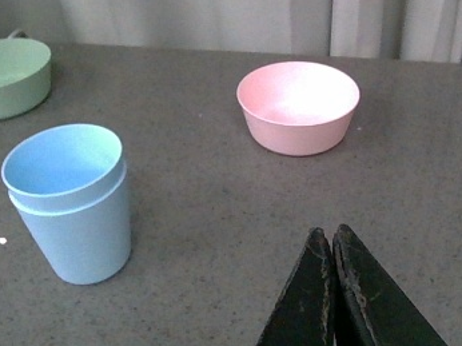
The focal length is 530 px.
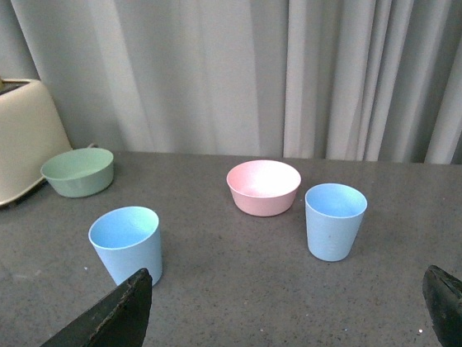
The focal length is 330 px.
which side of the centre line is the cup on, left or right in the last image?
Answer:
right
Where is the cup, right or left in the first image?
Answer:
left
